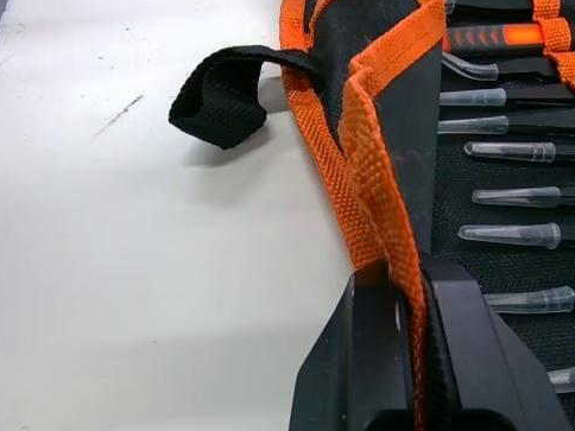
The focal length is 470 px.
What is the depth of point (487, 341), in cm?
6.6
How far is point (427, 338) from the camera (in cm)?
6.8
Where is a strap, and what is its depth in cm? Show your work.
Pixel: (218, 109)
Edge pixels: (212, 54), (265, 119)
Size in pixels = √((265 − 212)² + (119 − 54)²) = 84 px
Actual size ≈ 2.3 cm
Depth = focal length × actual size ÷ size in pixels = 470 × 2.3 ÷ 84 = 12.9 cm
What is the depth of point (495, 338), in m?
0.07
